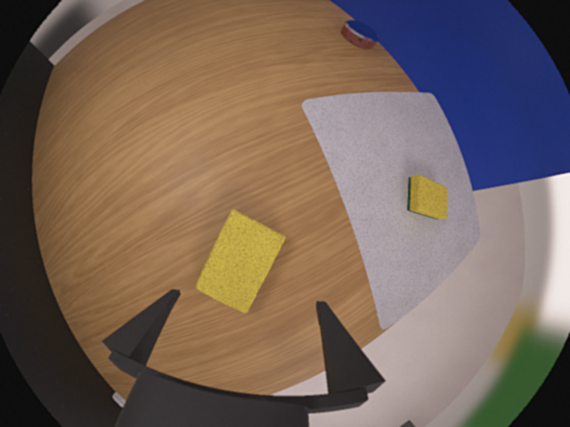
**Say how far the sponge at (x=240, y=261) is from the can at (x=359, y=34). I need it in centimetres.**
Roughly 47.1 centimeters

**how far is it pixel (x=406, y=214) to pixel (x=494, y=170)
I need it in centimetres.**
Roughly 57.8 centimeters

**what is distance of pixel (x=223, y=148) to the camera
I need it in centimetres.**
Roughly 23.3 centimeters

